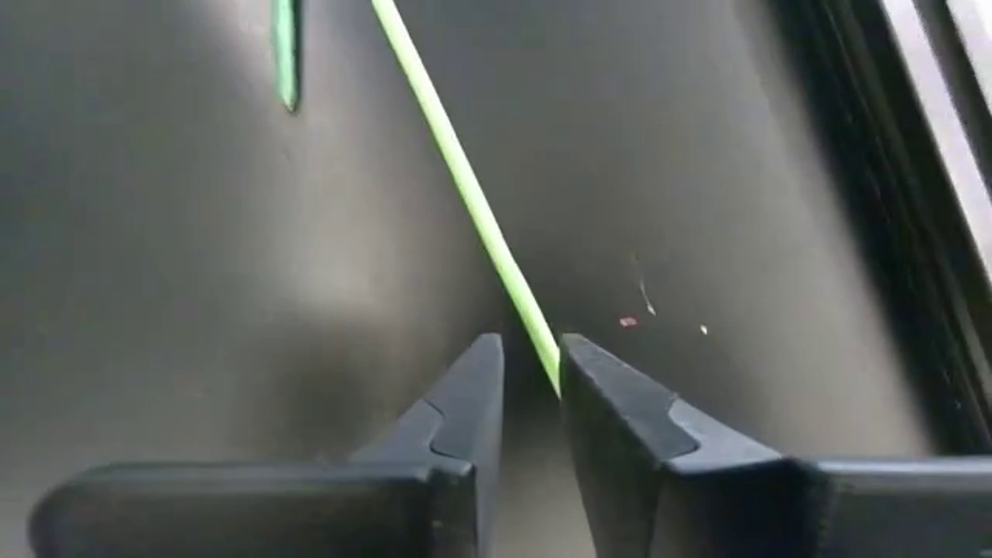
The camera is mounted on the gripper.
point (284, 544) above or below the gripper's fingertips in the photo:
Below
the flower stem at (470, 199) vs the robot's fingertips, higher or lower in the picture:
Higher
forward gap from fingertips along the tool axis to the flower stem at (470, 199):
2 cm
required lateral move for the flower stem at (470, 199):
Left
